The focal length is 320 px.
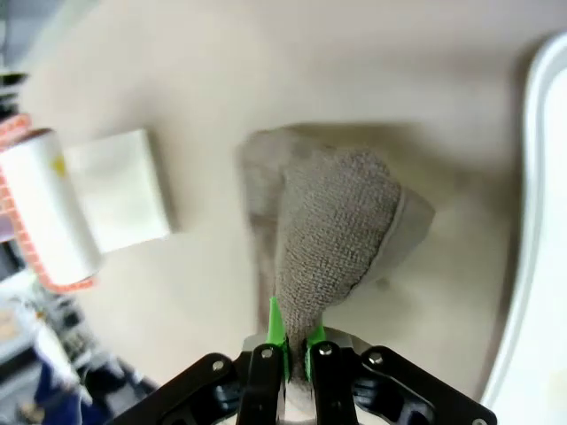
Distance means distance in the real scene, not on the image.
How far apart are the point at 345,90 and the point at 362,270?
0.381ft

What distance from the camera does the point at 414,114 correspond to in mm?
161

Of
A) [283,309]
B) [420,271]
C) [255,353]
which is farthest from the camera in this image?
[420,271]

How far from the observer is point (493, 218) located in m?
0.144

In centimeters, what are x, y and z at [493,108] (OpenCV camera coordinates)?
(11.1, -5.9, 13.2)

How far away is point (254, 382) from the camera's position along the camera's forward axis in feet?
0.280

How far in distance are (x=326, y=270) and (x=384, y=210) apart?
31mm

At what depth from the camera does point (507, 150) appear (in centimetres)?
13.3

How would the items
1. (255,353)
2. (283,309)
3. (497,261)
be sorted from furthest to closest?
(497,261) > (283,309) > (255,353)

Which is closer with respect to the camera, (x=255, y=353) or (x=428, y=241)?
(x=255, y=353)

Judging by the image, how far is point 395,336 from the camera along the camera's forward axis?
0.211 meters

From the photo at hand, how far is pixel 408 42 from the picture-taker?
0.146 m

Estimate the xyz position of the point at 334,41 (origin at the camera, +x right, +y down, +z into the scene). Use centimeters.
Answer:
(3.5, -10.8, 17.0)

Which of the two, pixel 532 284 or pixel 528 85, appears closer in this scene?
pixel 528 85

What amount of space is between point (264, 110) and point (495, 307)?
200 millimetres

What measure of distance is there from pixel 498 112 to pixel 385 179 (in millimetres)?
85

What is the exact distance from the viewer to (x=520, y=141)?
12.8 centimetres

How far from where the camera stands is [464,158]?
149 mm

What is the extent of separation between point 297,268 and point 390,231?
0.122 ft

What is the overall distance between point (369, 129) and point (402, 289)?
0.338ft

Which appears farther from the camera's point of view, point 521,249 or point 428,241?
point 428,241

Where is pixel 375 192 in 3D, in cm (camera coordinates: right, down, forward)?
(3.6, -1.1, 11.3)

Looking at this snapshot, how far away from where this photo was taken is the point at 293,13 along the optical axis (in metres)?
0.176
